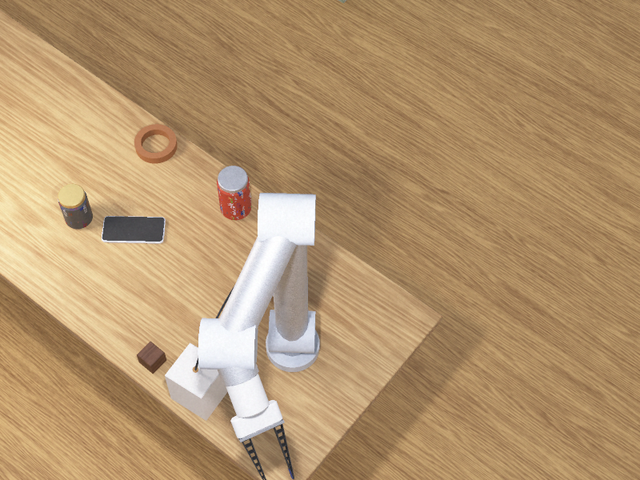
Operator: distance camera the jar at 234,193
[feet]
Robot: 9.3
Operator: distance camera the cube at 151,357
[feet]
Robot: 8.8
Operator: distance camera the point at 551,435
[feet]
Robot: 11.2
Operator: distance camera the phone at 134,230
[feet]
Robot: 9.5
